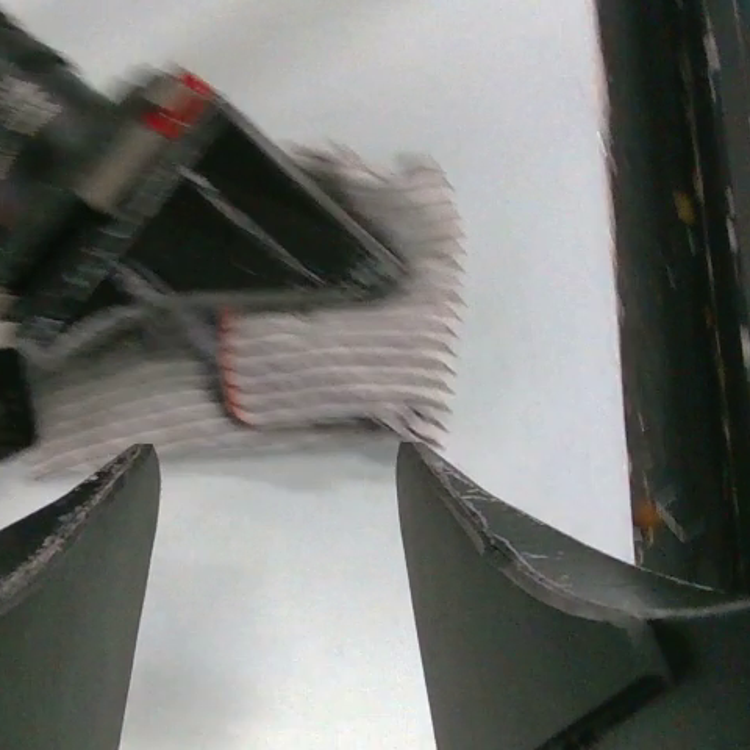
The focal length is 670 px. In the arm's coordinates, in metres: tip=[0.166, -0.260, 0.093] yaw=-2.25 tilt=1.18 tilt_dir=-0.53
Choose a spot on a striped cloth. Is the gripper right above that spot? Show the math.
Striped cloth: at (317, 375)
Spot straight below the gripper: (372, 499)
Offset right in the image ≈ -0.013 m
Offset up in the image ≈ 0.041 m
Image right, in the arm's axes = (cos(yaw), sin(yaw)) = (cos(-2.25), sin(-2.25)) = (-0.628, -0.778)
Image up, in the arm's axes = (-sin(yaw), cos(yaw)) = (0.778, -0.628)
Move = offset right × image right + offset up × image up = -0.013 × (-0.628, -0.778) + 0.041 × (0.778, -0.628) = (0.040, -0.016) m
Goal = tip + move = (0.166, -0.260) + (0.040, -0.016) = (0.206, -0.276) m
Distance to move = √(0.040² + (-0.016)²) = 0.043 m
Lined up (within 0.02 m)? 0.043 ≥ 0.02, so no
